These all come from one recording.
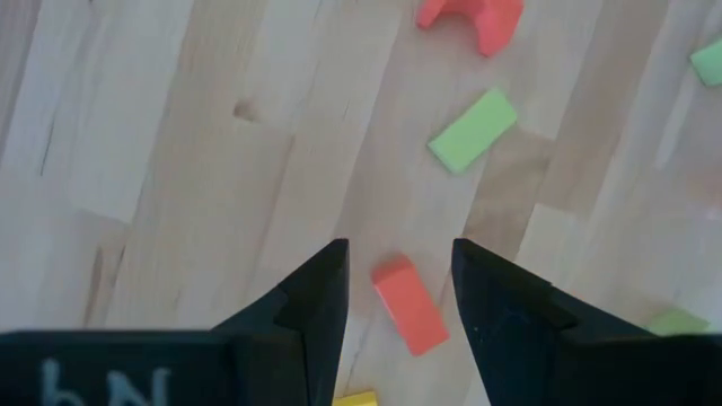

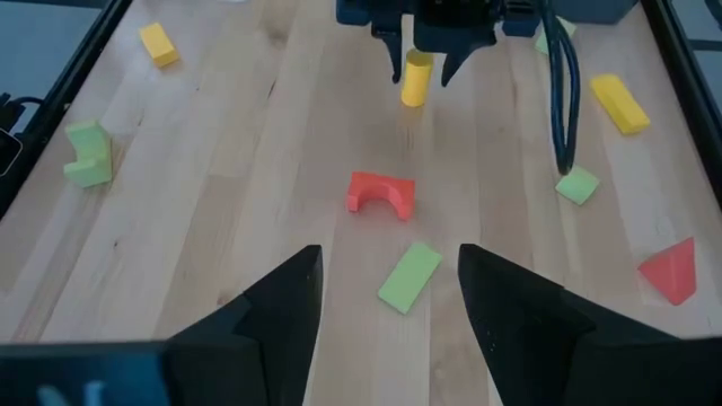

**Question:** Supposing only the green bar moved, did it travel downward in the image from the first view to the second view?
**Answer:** yes

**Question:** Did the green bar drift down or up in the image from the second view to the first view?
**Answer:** up

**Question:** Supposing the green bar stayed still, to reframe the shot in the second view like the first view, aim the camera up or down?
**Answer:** down

